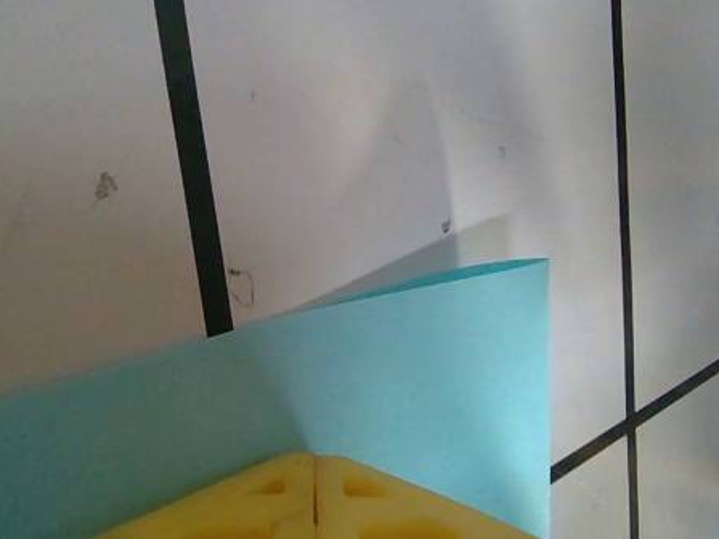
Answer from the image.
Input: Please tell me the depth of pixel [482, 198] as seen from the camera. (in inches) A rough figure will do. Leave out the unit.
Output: 4
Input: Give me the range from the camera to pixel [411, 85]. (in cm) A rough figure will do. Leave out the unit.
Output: 10
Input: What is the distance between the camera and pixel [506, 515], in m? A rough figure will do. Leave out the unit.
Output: 0.12
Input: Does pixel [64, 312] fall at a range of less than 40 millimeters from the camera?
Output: no
